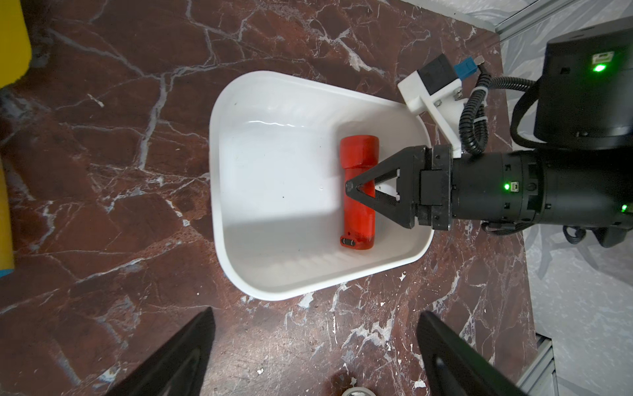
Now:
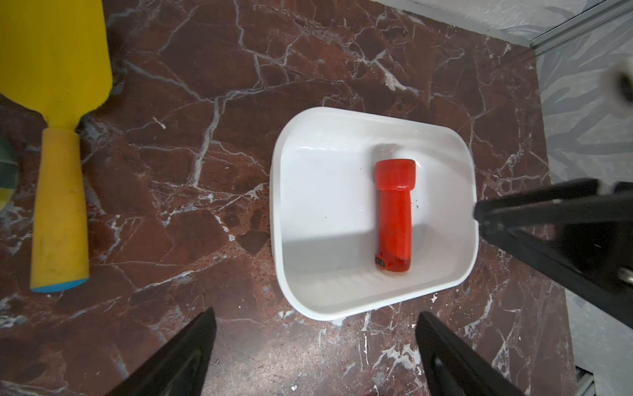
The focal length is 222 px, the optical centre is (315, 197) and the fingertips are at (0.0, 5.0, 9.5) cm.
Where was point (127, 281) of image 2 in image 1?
[66, 272]
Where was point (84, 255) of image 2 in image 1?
[7, 244]
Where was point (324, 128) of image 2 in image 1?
[277, 99]
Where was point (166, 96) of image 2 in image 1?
[102, 71]
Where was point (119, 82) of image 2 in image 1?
[43, 54]
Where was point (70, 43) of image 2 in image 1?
out of view
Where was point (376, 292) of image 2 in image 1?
[335, 270]
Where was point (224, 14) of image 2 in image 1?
out of view
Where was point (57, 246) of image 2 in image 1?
out of view
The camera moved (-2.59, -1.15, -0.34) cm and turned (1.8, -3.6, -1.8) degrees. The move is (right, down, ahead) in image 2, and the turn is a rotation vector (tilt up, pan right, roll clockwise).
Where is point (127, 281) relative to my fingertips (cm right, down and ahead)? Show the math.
In image 1: (66, 272)
Lens distortion: small
Corrected for the turn = (66, 272) rotated by (-1.8, 3.6, 1.8) degrees = (91, 267)
Parallax in x = 91 - 127 = -36 px
Pixels from centre = 91 - 315 = -224 px
Depth = (focal length * move right - pixels from centre * move ahead) / parallax = (222 * (-2.59) - (-224) * (-0.34)) / (-36) = (-574.98 - 76.16) / (-36) = -651.14 / (-36) = 18.1 cm
Right of the camera ≈ -15.3 cm
Down from the camera ≈ 6.4 cm
From the fingertips = (right, down, depth) - fingertips = (-15.3, 6.4, 18.1) - (0.0, 5.0, 9.5) = (-15.3, 1.4, 8.6) cm
Would closing now pinch that exact spot? no
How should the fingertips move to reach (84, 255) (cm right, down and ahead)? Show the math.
In image 1: (7, 244)
Lens distortion: small
Corrected for the turn = (7, 244) rotated by (-1.8, 3.6, 1.8) degrees = (42, 239)
Parallax in x = 42 - 84 = -42 px
Pixels from centre = 42 - 315 = -273 px
Depth = (focal length * move right - pixels from centre * move ahead) / parallax = (222 * (-2.59) - (-273) * (-0.34)) / (-42) = (-574.98 - 92.82) / (-42) = -667.8 / (-42) = 15.9 cm
Right of the camera ≈ -16.6 cm
Down from the camera ≈ 3.9 cm
From the fingertips = (right, down, depth) - fingertips = (-16.6, 3.9, 15.9) - (0.0, 5.0, 9.5) = (-16.6, -1.1, 6.4) cm
Would closing now pinch that exact spot? no
